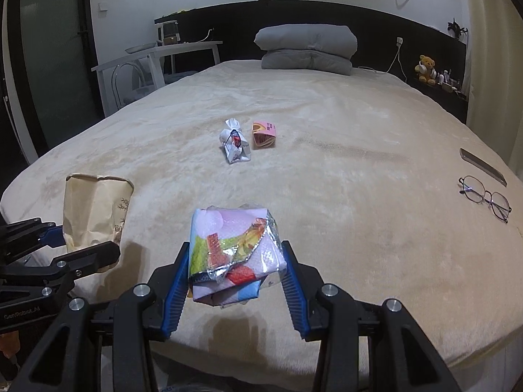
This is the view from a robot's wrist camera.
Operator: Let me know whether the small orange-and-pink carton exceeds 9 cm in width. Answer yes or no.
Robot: No.
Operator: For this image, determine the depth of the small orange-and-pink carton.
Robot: The distance between the camera and the small orange-and-pink carton comes out to 37.2 cm.
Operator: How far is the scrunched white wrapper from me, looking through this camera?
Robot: Seen from the camera, the scrunched white wrapper lies at a depth of 34.3 cm.
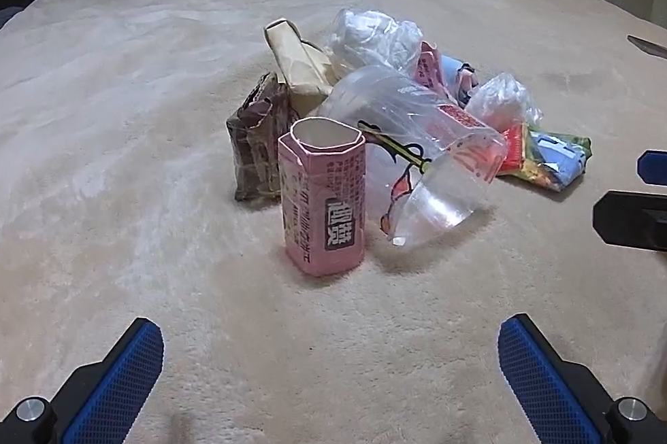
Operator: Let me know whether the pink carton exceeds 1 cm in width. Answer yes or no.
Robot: Yes.
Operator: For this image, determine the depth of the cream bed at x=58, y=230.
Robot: The distance between the camera and the cream bed comes out to 19.8 cm.
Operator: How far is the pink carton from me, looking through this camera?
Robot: Seen from the camera, the pink carton lies at a depth of 16.3 cm.
